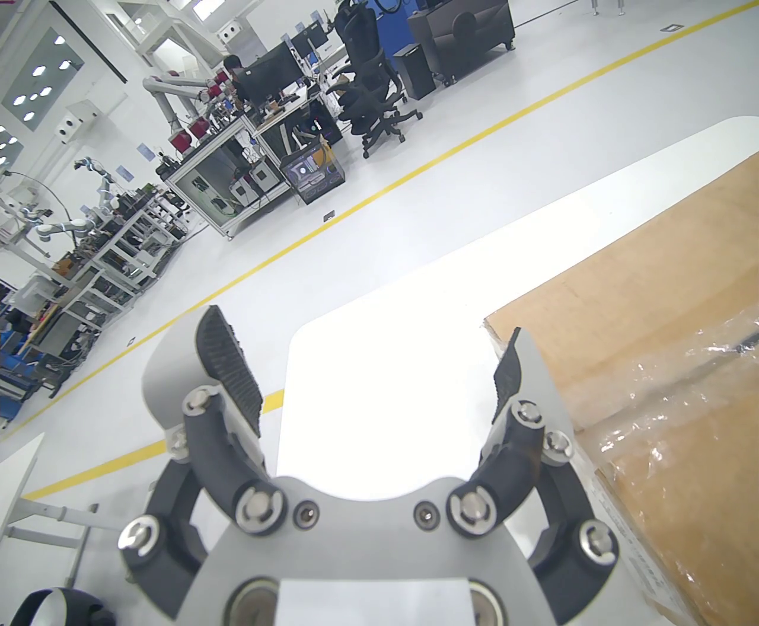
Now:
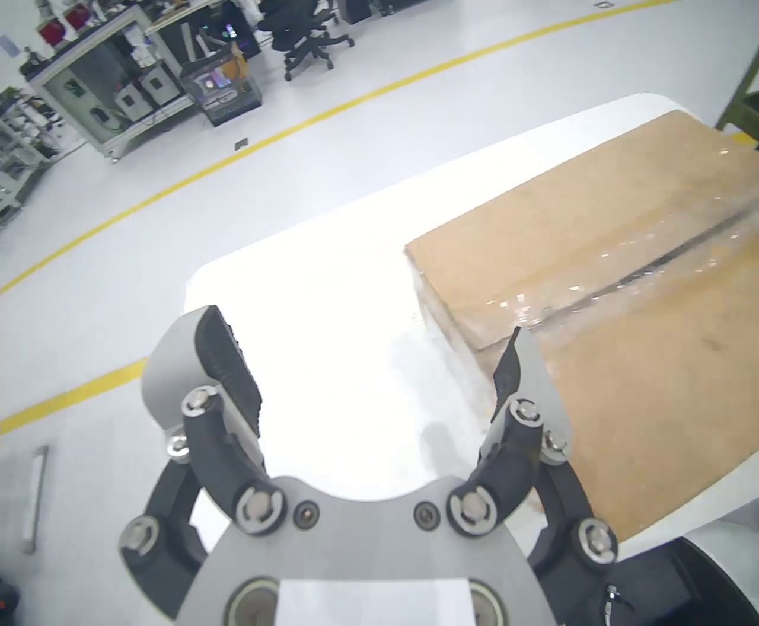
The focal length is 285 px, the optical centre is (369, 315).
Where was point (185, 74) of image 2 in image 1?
[284, 166]
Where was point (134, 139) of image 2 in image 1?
[245, 220]
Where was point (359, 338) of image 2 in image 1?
[442, 400]
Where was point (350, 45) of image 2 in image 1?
[418, 118]
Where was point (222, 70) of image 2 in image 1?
[312, 158]
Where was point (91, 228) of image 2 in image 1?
[210, 293]
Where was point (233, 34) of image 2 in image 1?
[319, 127]
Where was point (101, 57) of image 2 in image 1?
[219, 159]
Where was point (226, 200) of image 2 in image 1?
[315, 264]
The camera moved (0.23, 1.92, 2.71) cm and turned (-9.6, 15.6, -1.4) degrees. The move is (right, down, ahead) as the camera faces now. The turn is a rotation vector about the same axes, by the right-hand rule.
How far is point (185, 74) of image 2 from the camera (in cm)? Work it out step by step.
Match in image 1: (284, 166)
Lens distortion: too large to triangulate
Depth: about 198.5 cm
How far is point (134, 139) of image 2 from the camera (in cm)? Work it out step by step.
Match in image 1: (245, 220)
Lens distortion: too large to triangulate
Depth: about 266.8 cm
